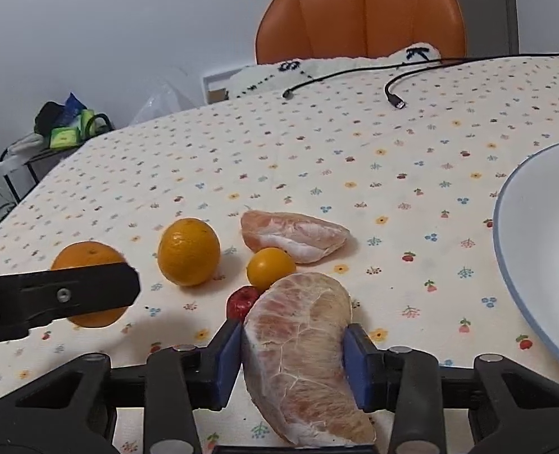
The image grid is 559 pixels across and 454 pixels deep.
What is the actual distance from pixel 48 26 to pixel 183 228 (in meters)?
1.93

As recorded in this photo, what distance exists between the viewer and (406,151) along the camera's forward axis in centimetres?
31.1

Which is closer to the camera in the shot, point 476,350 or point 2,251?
point 476,350

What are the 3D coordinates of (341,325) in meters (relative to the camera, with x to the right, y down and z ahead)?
(0.020, 0.033, 0.136)

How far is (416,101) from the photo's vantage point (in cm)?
39.7

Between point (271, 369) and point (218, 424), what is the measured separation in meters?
0.06

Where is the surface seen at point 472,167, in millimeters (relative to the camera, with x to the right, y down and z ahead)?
(136, -42, 273)

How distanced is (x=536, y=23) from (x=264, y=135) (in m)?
1.45

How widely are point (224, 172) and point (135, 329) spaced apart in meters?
0.17

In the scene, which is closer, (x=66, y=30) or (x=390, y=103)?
(x=390, y=103)

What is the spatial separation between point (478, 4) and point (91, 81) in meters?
1.73

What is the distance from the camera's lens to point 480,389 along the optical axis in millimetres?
77

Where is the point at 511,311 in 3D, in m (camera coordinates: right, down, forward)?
(0.106, 0.039, 0.168)

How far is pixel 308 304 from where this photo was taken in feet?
0.46

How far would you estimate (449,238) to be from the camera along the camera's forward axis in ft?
0.72

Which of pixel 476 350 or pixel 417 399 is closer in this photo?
pixel 417 399

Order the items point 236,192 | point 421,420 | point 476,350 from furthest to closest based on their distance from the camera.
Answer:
point 236,192 → point 476,350 → point 421,420

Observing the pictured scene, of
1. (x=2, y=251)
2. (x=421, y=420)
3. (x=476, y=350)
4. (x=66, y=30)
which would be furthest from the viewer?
(x=66, y=30)

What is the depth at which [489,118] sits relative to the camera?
1.089 feet

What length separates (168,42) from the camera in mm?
1625

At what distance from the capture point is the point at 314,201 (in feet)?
0.92

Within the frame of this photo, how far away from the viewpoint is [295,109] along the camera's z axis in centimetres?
45.2

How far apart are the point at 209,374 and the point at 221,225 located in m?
0.20
